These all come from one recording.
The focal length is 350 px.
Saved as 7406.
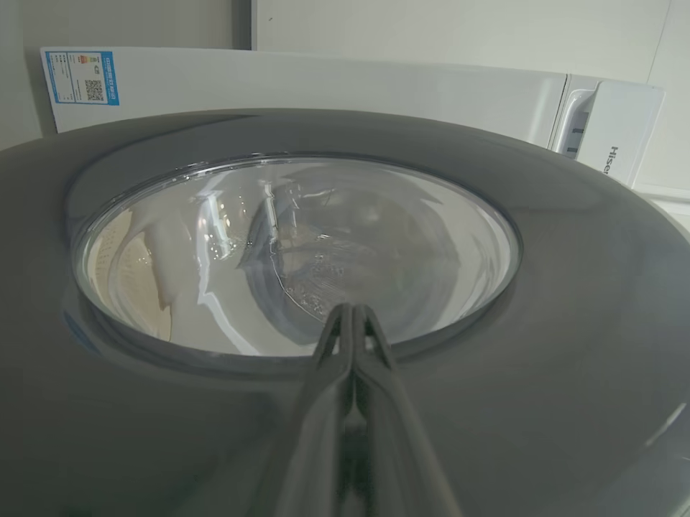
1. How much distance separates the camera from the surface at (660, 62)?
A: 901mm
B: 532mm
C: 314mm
A
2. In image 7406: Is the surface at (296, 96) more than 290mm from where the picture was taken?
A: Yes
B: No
A
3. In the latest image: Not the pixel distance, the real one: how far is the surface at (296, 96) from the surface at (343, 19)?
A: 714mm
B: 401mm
A
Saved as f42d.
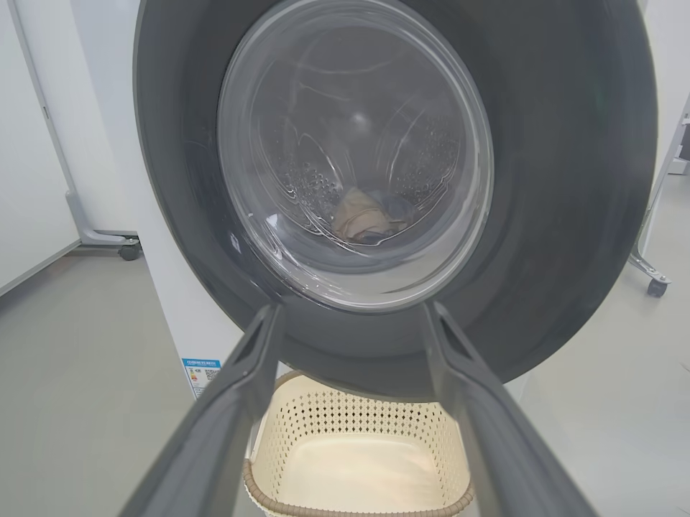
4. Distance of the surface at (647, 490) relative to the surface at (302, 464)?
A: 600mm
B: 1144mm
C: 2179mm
A
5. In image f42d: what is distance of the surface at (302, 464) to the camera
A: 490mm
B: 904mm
A
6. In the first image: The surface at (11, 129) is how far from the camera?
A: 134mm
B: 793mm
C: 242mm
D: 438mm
D
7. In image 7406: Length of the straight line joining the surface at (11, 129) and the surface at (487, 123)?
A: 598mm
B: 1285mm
A
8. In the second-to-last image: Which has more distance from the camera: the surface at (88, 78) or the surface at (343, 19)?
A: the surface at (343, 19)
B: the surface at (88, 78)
A
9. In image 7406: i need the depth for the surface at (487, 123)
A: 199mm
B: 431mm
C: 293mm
B
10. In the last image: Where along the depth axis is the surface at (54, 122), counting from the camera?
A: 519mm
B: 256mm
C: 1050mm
C
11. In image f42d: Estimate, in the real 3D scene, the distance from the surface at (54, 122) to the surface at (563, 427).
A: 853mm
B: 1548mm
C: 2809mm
B
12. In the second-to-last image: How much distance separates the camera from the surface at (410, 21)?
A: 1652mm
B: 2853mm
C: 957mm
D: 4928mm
C
